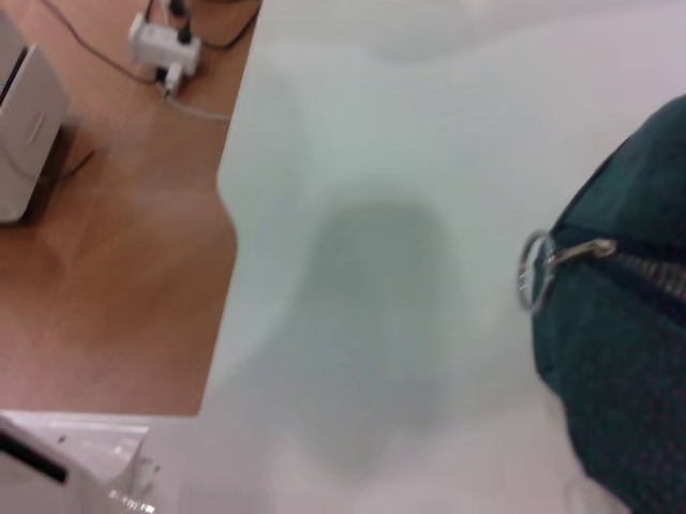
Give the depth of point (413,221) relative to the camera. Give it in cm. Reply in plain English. From the lens, point (413,221) is about 35.8 centimeters away.
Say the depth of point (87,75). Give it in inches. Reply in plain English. The distance from the camera to point (87,75) is 70.0 inches.
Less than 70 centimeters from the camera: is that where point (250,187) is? Yes.
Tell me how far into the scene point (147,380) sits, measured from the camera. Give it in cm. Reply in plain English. The range from the camera to point (147,380) is 131.5 centimeters.
